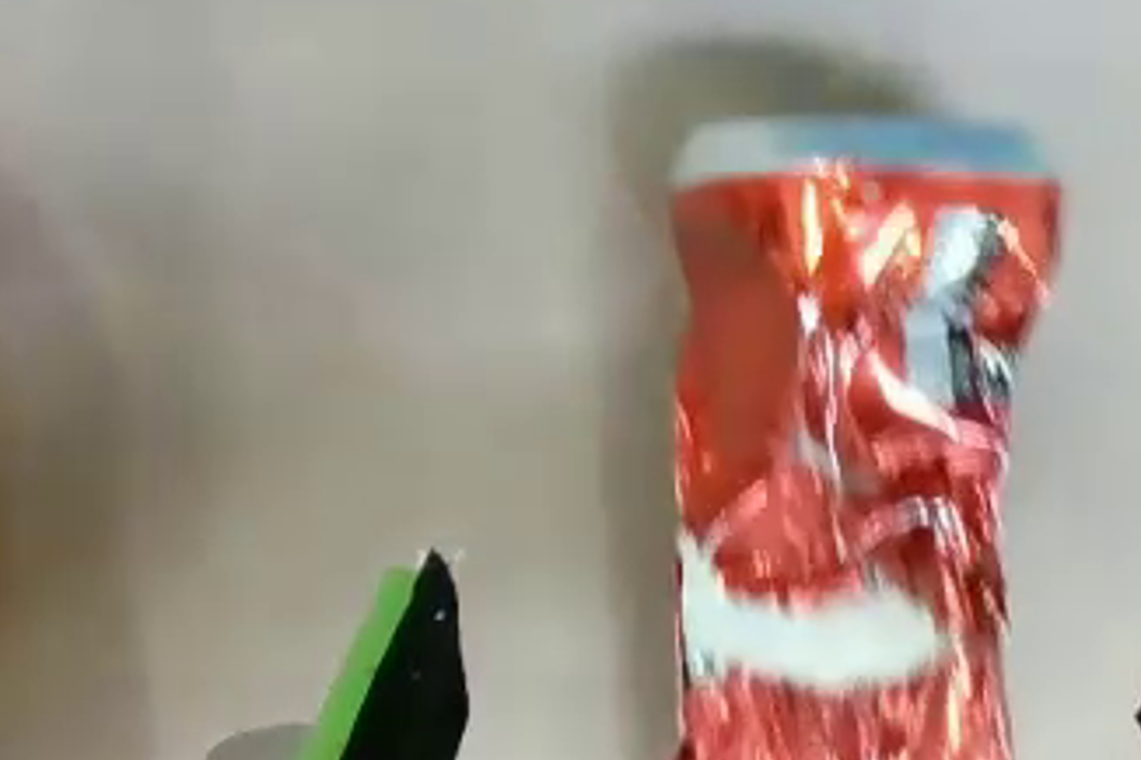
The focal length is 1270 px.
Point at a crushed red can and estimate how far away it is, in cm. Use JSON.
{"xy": [862, 257], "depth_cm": 13.4}
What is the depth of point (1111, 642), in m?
0.216
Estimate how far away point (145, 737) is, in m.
0.176
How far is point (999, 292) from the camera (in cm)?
13.7
